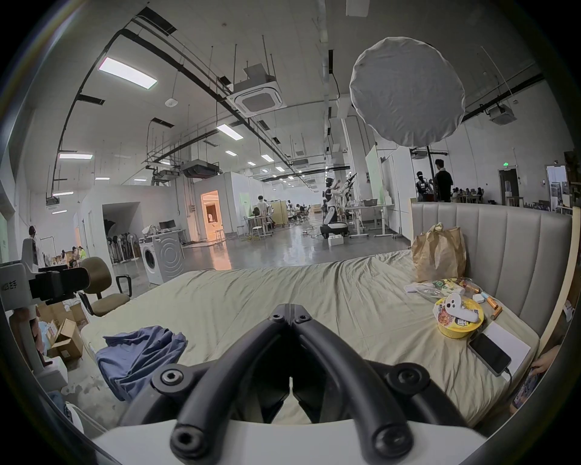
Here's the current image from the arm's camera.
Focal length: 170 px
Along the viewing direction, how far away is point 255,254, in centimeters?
394.3
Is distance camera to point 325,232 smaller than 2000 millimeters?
No
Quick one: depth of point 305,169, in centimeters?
754.5
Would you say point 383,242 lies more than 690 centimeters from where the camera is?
No
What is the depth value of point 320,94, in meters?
4.911
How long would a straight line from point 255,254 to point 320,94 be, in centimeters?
594.2
